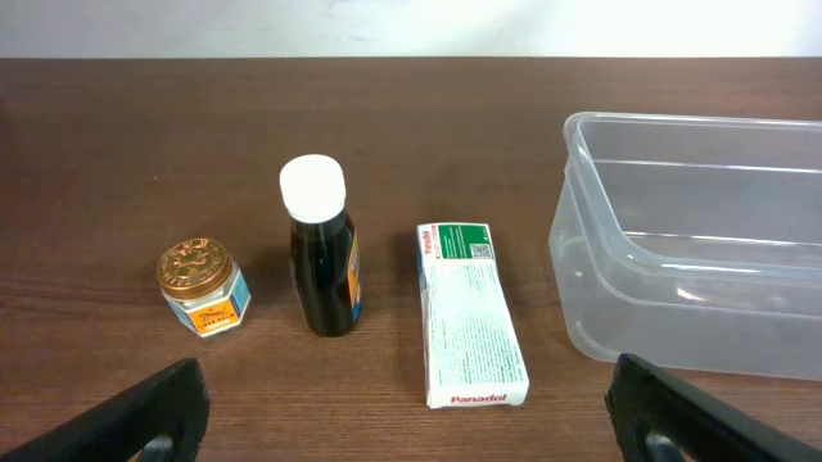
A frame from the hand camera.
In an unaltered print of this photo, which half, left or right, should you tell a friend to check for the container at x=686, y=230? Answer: Right.
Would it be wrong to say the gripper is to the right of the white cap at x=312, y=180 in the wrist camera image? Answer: No.
